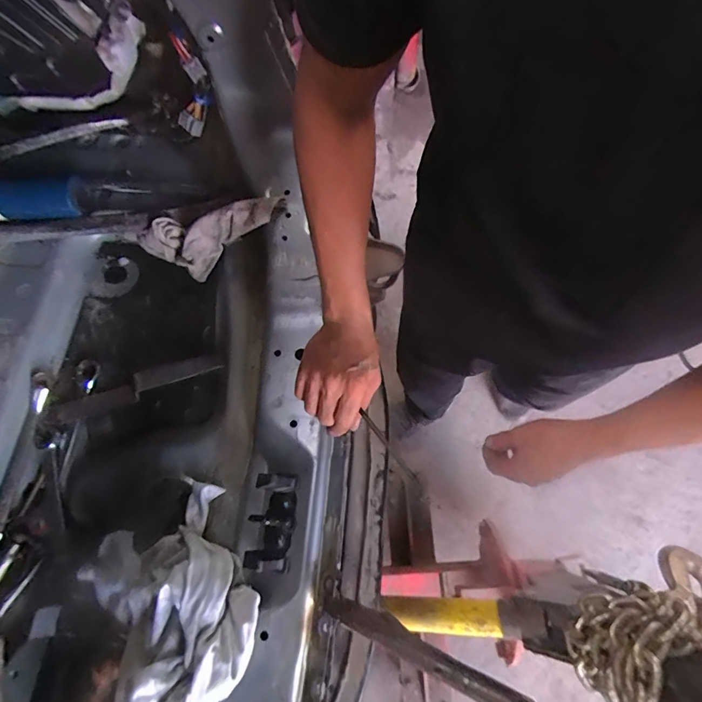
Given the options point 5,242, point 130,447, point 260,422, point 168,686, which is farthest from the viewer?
point 5,242

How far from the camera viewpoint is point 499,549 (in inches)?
36.33

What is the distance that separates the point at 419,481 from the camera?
47.66 inches

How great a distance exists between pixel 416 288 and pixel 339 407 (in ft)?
0.73

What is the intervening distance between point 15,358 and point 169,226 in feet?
0.95

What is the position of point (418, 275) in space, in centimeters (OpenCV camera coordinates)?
(9.0, -10.2, 55.6)

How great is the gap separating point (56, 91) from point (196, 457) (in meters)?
0.61

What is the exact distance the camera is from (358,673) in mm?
500

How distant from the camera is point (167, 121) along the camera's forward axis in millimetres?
703

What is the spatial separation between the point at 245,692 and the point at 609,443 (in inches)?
17.24

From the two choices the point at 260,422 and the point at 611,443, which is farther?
the point at 260,422

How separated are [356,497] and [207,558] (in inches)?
7.88

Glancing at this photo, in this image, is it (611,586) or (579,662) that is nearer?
(579,662)

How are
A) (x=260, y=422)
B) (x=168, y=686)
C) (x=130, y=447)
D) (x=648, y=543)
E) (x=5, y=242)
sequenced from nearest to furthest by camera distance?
(x=168, y=686)
(x=260, y=422)
(x=130, y=447)
(x=5, y=242)
(x=648, y=543)

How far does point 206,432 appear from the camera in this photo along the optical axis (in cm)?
53.4

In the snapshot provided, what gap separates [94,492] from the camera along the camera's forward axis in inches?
20.78

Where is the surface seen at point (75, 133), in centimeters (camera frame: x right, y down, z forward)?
(-44.2, -34.8, 66.3)

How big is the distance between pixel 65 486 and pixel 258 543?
1.033 feet

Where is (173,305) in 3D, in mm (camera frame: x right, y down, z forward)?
(-275, -70, 641)

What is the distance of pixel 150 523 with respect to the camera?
470mm

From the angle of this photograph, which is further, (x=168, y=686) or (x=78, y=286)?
(x=78, y=286)

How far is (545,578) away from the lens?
2.940 feet

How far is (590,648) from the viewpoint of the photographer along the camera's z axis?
0.51 meters
